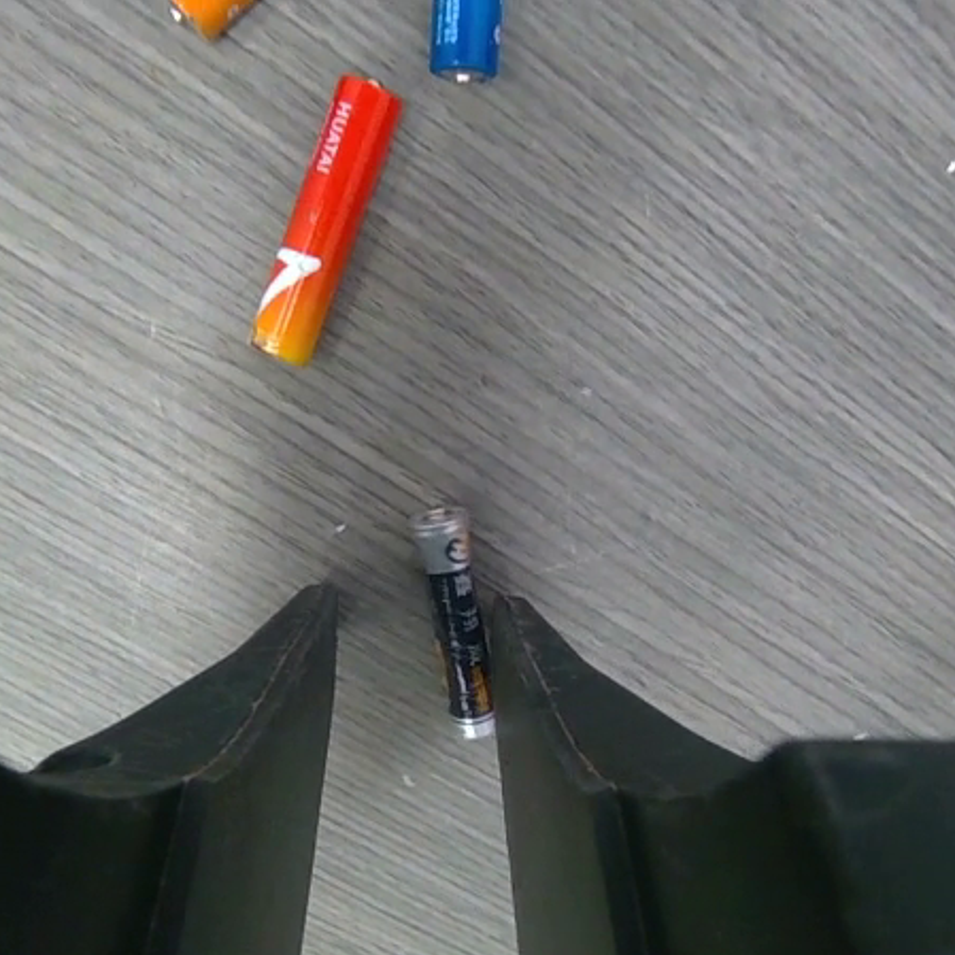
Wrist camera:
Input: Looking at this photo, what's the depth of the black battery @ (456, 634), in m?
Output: Along the camera's viewing axis, the black battery @ (456, 634) is 0.149 m out.
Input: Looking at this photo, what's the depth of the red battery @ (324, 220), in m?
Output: Along the camera's viewing axis, the red battery @ (324, 220) is 0.124 m out.
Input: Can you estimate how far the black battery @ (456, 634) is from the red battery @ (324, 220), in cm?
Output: The vector from the red battery @ (324, 220) to the black battery @ (456, 634) has a length of 7.3 cm.
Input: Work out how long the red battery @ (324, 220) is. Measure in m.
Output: From one end to the other, the red battery @ (324, 220) is roughly 0.043 m.
